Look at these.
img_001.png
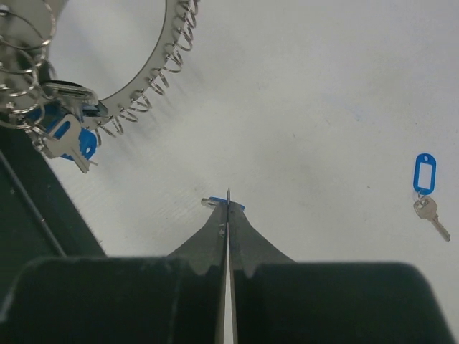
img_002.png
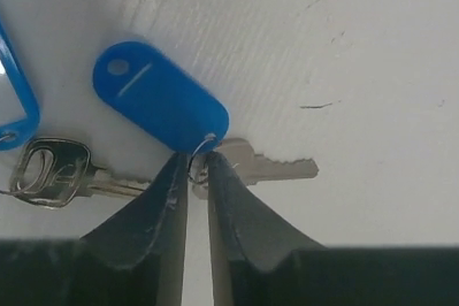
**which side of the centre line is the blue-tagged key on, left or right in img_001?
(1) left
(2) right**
2

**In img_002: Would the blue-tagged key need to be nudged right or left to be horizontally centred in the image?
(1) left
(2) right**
2

